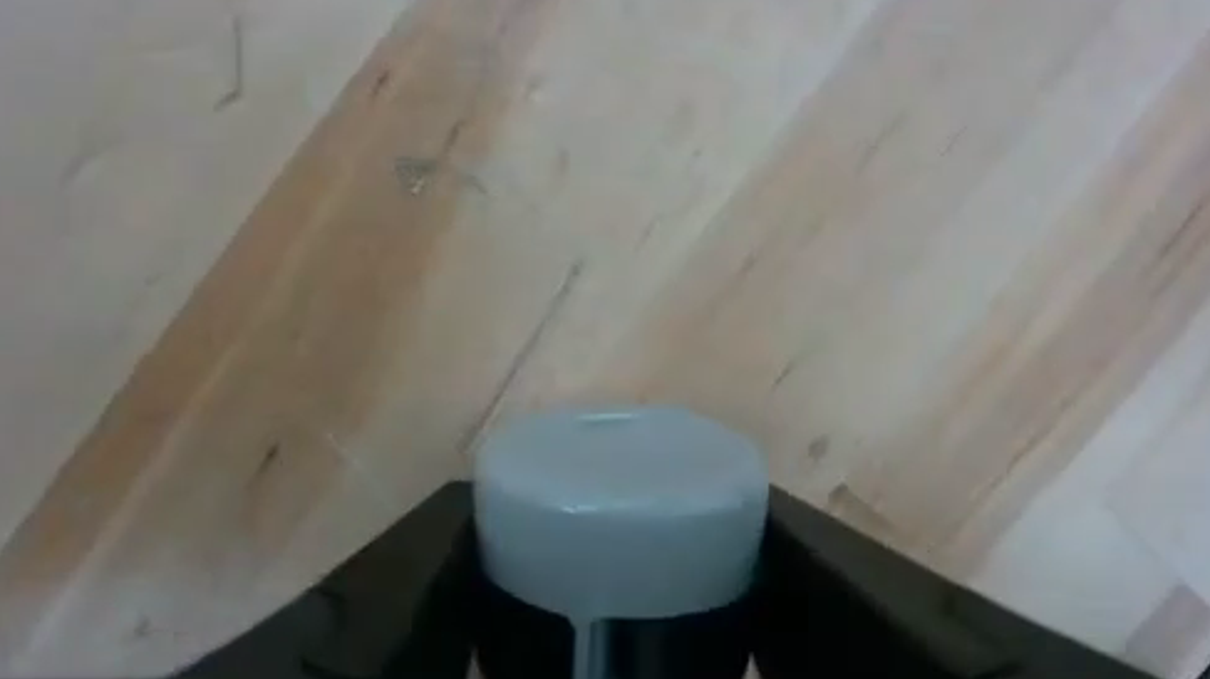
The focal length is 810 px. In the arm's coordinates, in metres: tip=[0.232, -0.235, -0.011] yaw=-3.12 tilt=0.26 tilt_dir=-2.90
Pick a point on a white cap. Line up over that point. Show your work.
White cap: at (621, 491)
Spot straight below the gripper: (612, 512)
Error right in the picture ≈ -0.008 m
Error up in the picture ≈ 0.014 m
Picture right, in the arm's axes = (cos(yaw), sin(yaw)) = (cos(-3.12), sin(-3.12)) = (-1.000, -0.022)
Picture up, in the arm's axes = (-sin(yaw), cos(yaw)) = (0.022, -1.000)
Move = error right × picture right + error up × picture up = -0.008 × (-1.000, -0.022) + 0.014 × (0.022, -1.000) = (0.008, -0.014) m
Target = tip + move = (0.232, -0.235) + (0.008, -0.014) = (0.240, -0.249) m
Length of the move = √(0.008² + (-0.014)²) = 0.016 m
Lined up before moving (within 0.02 m)? 0.016 < 0.02, so yes
